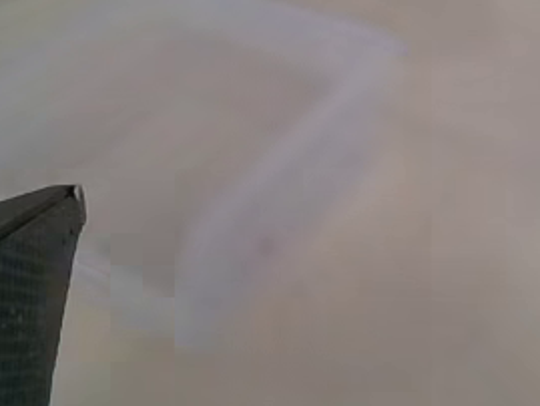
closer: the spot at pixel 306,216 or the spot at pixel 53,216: The spot at pixel 53,216.
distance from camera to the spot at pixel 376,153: 10.6 inches.
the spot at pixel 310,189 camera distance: 10.1 inches.
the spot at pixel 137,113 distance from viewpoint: 11.5 inches.
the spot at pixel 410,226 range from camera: 9.6 inches.
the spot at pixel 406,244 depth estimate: 9.4 inches.
